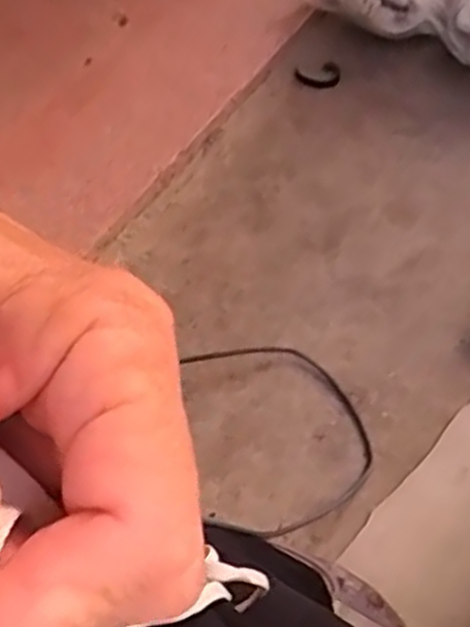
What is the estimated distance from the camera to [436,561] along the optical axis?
62.3 cm

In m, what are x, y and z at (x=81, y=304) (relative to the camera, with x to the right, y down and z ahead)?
(-0.026, -0.001, 0.134)

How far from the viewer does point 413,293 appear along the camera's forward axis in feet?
2.680

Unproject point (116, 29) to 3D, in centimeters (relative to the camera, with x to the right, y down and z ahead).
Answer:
(-16.0, -38.5, 107.5)

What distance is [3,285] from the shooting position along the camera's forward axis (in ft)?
0.434

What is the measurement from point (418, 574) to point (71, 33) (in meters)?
0.840

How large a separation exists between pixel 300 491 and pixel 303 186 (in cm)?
36.3

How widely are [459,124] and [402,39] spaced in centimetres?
13.0

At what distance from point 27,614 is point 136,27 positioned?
1051 millimetres

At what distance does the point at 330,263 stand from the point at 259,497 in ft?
0.858

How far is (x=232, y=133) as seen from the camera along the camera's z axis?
935 mm

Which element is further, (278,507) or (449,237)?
(449,237)

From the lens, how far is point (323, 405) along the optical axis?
719 mm

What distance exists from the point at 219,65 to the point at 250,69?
41mm

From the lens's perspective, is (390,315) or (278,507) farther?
(390,315)

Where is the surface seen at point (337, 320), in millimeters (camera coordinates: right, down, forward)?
(103, 8, 777)

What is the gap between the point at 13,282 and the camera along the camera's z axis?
0.438ft

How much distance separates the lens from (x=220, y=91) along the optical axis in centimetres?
95.2

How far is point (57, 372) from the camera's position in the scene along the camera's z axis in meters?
0.131

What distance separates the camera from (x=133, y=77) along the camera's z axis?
100.0 centimetres
